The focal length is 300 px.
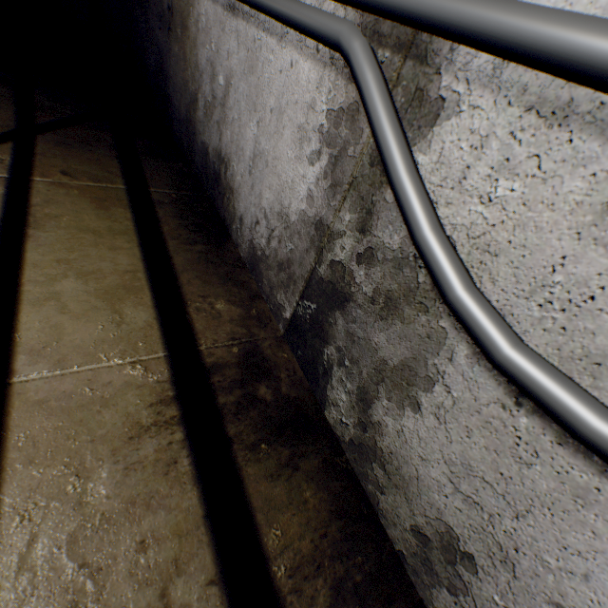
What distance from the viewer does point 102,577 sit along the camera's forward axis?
700 millimetres

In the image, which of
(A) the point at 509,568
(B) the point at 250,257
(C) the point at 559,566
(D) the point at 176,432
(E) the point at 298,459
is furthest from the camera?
(B) the point at 250,257

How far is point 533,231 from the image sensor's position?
1.82 feet

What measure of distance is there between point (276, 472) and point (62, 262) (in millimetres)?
1219

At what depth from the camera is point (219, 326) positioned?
133cm

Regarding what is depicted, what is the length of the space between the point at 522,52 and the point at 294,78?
88cm

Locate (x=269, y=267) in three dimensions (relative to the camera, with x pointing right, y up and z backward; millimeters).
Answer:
(-167, 176, -1465)

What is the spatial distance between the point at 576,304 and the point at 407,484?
0.65 m

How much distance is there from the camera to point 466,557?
0.74m

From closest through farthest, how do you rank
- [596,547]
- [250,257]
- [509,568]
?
1. [596,547]
2. [509,568]
3. [250,257]

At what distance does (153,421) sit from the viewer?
3.18ft

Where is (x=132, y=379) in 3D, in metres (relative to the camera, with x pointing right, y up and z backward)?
(-0.59, -0.26, -1.04)

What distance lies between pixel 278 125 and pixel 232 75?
0.63 meters

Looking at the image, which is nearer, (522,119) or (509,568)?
(522,119)

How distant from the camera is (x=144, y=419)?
3.17ft

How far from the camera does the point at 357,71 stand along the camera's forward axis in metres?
0.73

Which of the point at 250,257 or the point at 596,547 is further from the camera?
the point at 250,257

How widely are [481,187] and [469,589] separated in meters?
0.94

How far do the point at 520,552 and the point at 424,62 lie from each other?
1.09m

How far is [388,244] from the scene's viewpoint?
84cm

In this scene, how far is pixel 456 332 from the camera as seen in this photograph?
70 centimetres

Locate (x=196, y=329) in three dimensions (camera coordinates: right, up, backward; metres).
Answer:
(-0.45, -0.11, -1.28)
